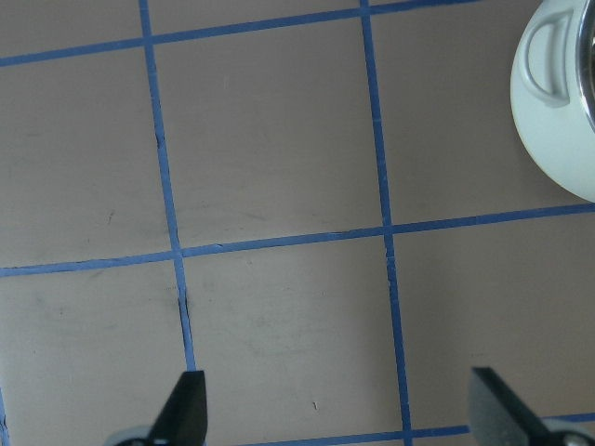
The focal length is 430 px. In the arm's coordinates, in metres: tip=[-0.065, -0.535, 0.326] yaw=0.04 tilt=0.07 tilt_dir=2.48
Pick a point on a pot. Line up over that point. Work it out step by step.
Pot: at (554, 121)
Going straight down, the gripper lands at: (326, 257)
Offset right in the picture ≈ 0.197 m
Offset up in the picture ≈ 0.131 m
Picture right, in the arm's axes = (cos(yaw), sin(yaw)) = (cos(0.04), sin(0.04)) = (0.999, 0.040)
Picture up, in the arm's axes = (-sin(yaw), cos(yaw)) = (-0.040, 0.999)
Move = offset right * picture right + offset up * picture up = 0.197 * (0.999, 0.040) + 0.131 * (-0.040, 0.999) = (0.192, 0.139) m
Target = tip + move = (-0.065, -0.535) + (0.192, 0.139) = (0.127, -0.396) m
Length of the move = sqrt(0.192^2 + 0.139^2) = 0.237 m
Lined up before moving (within 0.02 m)? 0.237 >= 0.02, so no
